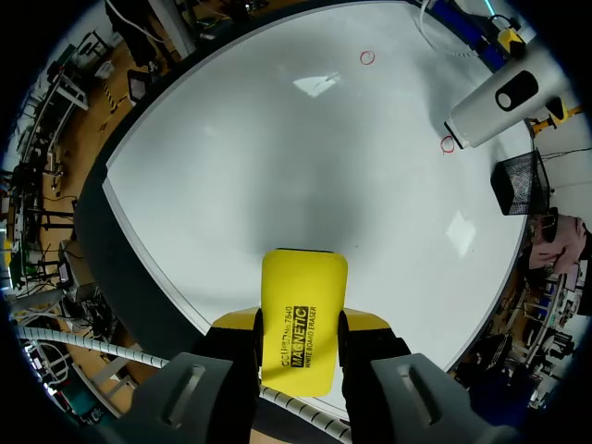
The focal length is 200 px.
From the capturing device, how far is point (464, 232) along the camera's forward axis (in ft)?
0.598

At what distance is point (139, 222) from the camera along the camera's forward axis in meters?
0.165

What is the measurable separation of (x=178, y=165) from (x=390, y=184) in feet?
0.719

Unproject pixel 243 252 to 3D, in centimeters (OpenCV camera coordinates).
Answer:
(-5.2, 2.3, 17.1)

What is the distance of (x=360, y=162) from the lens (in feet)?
0.580

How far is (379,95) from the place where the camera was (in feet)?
0.589

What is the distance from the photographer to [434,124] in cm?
18.2

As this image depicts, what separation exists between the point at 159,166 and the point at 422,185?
0.289 metres

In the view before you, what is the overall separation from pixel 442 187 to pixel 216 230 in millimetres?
249

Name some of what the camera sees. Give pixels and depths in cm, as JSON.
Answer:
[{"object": "light eraser", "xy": [304, 282], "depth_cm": 9.5}]

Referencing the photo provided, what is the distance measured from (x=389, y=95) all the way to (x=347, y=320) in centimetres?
24.2

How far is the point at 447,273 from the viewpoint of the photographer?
18.0 centimetres

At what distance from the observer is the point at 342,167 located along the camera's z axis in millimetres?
176

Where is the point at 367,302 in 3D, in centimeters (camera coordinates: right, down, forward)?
(6.6, 7.5, 17.5)

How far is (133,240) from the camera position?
16.4 cm
